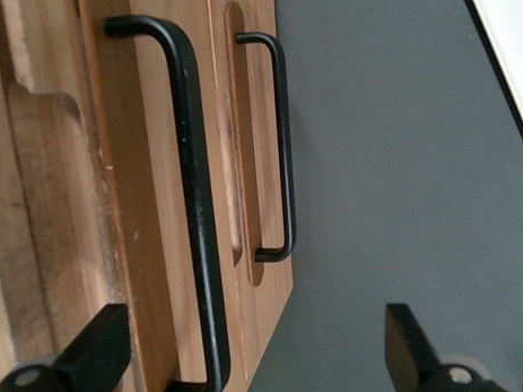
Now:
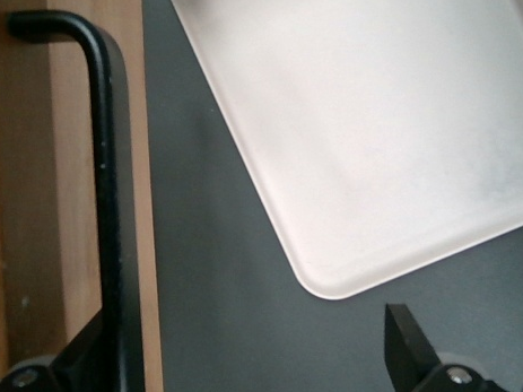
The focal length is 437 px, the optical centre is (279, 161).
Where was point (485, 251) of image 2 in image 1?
out of view
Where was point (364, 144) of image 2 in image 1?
out of view
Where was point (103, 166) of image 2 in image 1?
moved
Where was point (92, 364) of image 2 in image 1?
on the gripper
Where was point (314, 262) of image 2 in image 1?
out of view
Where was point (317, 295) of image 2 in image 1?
out of view
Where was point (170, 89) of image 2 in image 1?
[427, 13]
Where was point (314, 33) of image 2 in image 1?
out of view
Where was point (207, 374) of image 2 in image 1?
[446, 289]
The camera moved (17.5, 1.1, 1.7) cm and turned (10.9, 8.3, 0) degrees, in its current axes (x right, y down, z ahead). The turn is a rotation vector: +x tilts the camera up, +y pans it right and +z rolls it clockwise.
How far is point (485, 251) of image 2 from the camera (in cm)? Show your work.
Same point in image 1: out of view, so can't triangulate
Depth by eye ~ 37.2 cm
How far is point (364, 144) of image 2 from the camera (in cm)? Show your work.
Same point in image 1: out of view, so can't triangulate
Depth by eye ~ 38.1 cm
